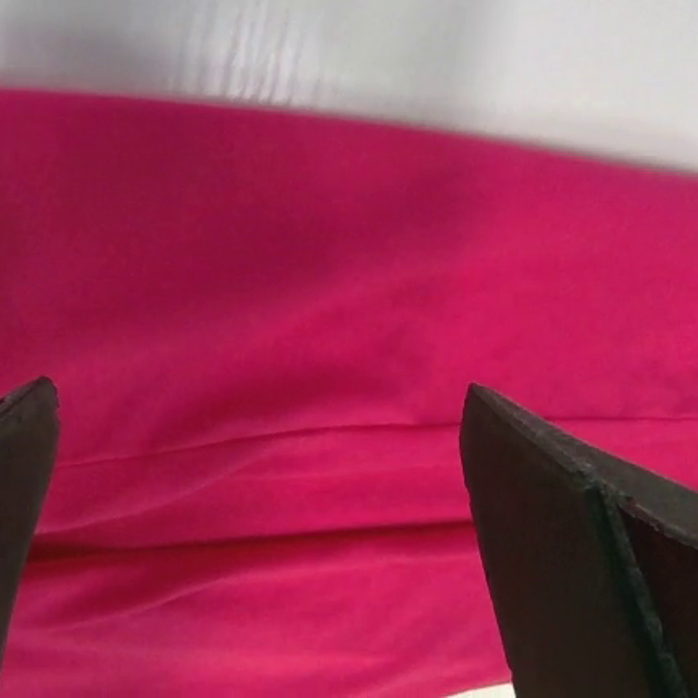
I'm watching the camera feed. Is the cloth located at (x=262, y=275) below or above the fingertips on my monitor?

Above

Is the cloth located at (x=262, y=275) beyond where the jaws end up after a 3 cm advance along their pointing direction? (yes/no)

Yes

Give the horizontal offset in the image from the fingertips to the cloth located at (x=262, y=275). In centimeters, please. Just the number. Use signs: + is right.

0.1

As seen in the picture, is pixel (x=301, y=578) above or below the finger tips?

Below

